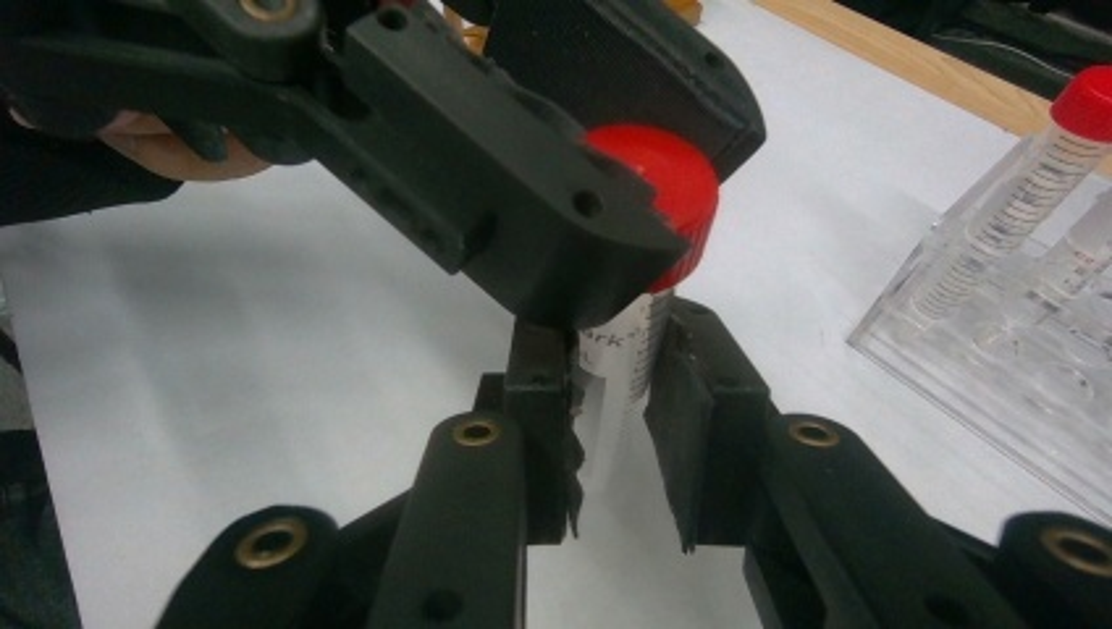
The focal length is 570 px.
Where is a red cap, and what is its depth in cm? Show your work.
Position in the image: (1081, 103)
Endpoints: (1081, 72), (1081, 134)
Size in the image = 134 − 72 = 62 px
Real size ≈ 1.6 cm
Depth = focal length × real size / size in the image = 570 × 1.6 / 62 = 14.7 cm
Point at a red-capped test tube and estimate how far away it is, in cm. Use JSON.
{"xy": [620, 347], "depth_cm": 10.2}
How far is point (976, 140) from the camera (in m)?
0.338
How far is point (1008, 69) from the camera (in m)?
1.502
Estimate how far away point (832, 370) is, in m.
0.243
